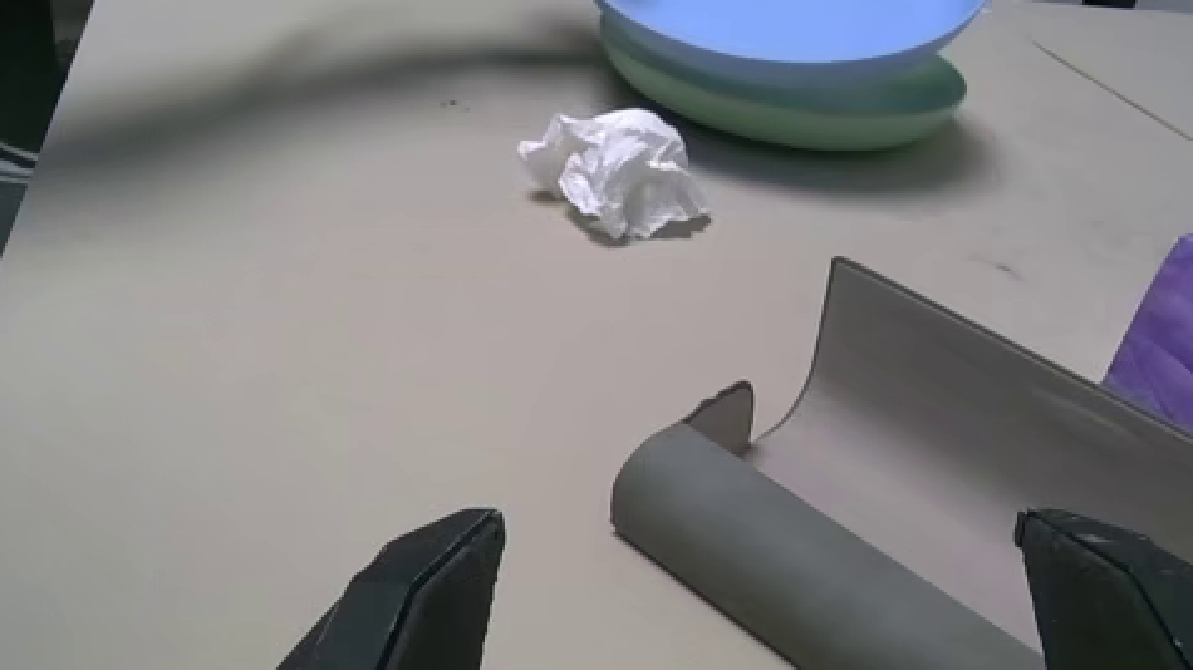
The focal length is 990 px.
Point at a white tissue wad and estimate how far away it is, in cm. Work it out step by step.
Location: (616, 166)
Opposite edges: (553, 193), (683, 147)
Apparent size = √((683 - 553)² + (193 - 147)²) = 138 px
Actual size ≈ 5.2 cm
Depth = focal length × actual size / apparent size = 990 × 5.2 / 138 = 37.3 cm
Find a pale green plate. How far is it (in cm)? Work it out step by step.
Location: (890, 111)
Opposite edges: (621, 76), (953, 111)
Apparent size = √((953 - 621)² + (111 - 76)²) = 334 px
Actual size ≈ 15.6 cm
Depth = focal length × actual size / apparent size = 990 × 15.6 / 334 = 46.2 cm
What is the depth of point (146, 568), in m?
0.21
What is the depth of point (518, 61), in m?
0.50
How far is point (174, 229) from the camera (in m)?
0.32
